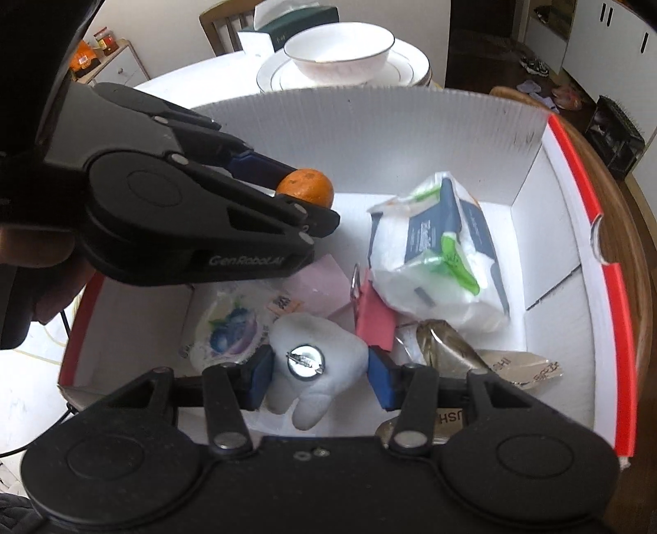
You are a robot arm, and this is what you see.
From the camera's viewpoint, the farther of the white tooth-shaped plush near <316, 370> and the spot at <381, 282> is the spot at <381, 282>.
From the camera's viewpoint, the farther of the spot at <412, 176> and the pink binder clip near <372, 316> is the spot at <412, 176>.
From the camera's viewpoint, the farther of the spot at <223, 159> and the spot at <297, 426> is the spot at <223, 159>.
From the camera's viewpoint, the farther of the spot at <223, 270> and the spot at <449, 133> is the spot at <449, 133>.
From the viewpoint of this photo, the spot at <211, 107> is 0.18 meters away.
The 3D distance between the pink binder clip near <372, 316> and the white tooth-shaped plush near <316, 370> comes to 0.06 meters.
